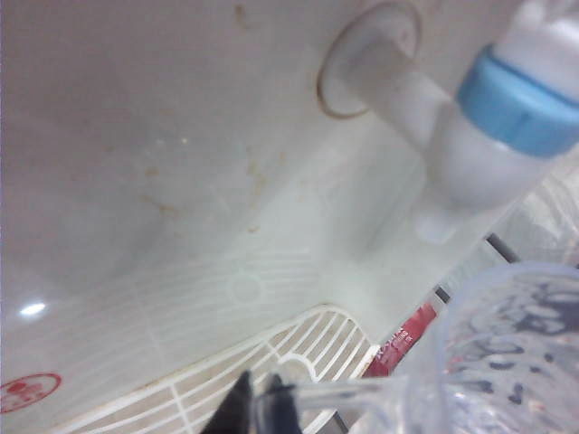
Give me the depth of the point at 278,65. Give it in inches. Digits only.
3.7

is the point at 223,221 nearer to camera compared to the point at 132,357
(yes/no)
Yes.

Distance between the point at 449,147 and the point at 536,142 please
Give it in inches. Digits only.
0.6

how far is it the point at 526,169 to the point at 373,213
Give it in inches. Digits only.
4.3

